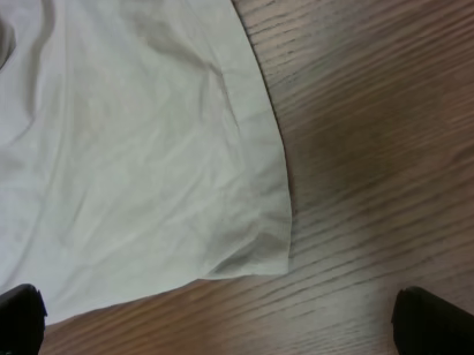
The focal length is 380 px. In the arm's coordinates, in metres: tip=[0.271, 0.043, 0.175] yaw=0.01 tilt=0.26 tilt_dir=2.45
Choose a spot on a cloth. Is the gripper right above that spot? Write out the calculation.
Cloth: pixel (68, 160)
Where the gripper would land: (269, 152)
Error right in the picture ≈ -0.165 m
Error up in the picture ≈ -0.016 m
Picture right, in the arm's axes = (cos(yaw), sin(yaw)) = (cos(0.01), sin(0.01)) = (1.000, 0.010)
Picture up, in the arm's axes = (-sin(yaw), cos(yaw)) = (-0.010, 1.000)
Move = error right × picture right + error up × picture up = -0.165 × (1.000, 0.010) + (-0.016) × (-0.010, 1.000) = (-0.165, -0.018) m
Goal = tip + move = (0.271, 0.043) + (-0.165, -0.018) = (0.106, 0.025) m
Length of the move = √((-0.165)² + (-0.018)²) = 0.166 m
Lined up (within 0.02 m)? 0.166 ≥ 0.02, so no
